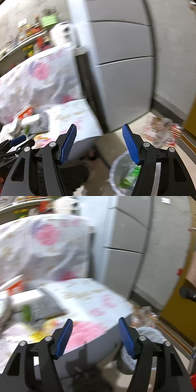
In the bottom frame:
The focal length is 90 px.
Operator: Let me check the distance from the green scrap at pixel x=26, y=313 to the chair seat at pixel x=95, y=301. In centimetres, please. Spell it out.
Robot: twenty-two centimetres
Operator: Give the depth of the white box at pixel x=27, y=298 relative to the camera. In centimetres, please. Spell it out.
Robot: twenty-one centimetres
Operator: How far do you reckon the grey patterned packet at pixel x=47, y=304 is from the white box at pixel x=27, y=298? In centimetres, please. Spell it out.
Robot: seven centimetres
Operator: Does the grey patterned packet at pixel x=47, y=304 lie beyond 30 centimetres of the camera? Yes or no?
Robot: no
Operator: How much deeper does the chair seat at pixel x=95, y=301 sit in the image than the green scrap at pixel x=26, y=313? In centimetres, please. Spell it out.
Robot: thirteen centimetres
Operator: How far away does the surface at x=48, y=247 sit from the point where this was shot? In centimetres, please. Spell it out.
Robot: thirty-two centimetres
